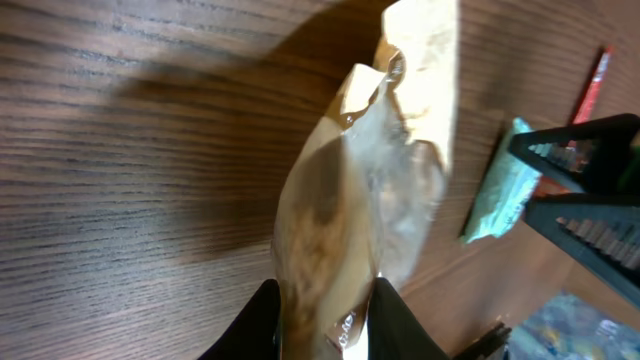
dist pixel (513, 102) to pixel (125, 167) (centimetres)?
Around 31.8 centimeters
which one is more distant pixel (467, 259) or pixel (513, 102)
Pixel (467, 259)
Would you say pixel (125, 167) or pixel (573, 271) is farther from the camera?
Pixel (573, 271)
What's the straight distance from pixel (573, 271) over to pixel (467, 259) (centimetres)?
Around 72.8 centimeters
More than 26 centimeters between the camera and pixel (64, 193)?
No
